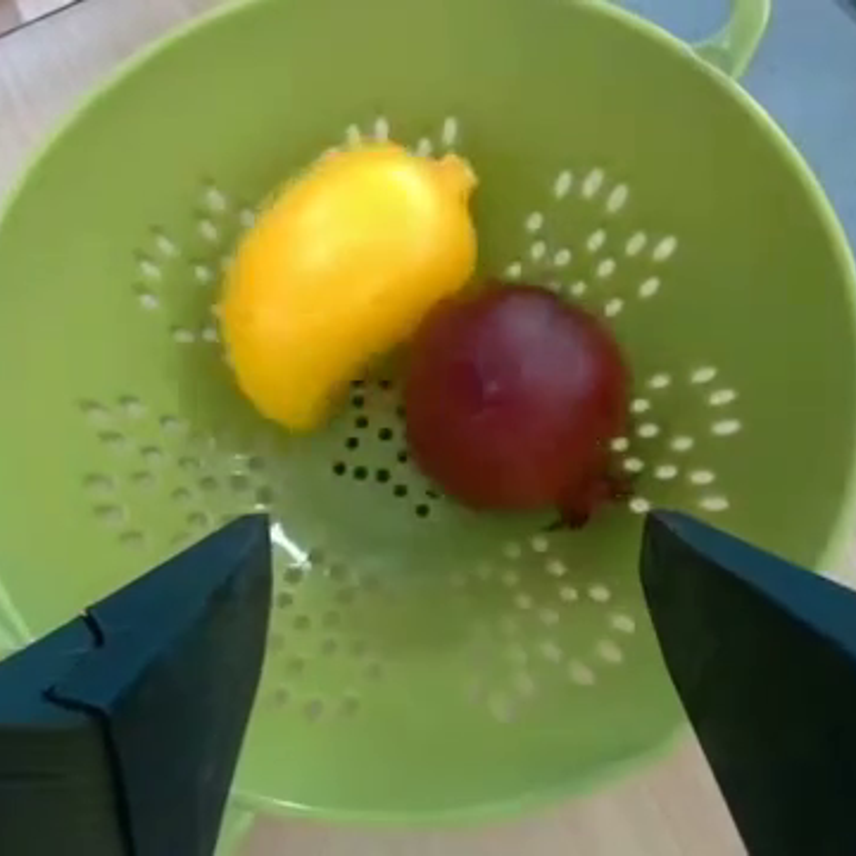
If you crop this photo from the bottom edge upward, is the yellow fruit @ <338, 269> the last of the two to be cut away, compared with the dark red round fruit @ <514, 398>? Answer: yes
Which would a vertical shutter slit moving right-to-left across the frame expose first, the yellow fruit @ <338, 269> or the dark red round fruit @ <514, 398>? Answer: the dark red round fruit
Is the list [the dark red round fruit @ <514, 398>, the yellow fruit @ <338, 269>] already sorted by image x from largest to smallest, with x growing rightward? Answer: yes
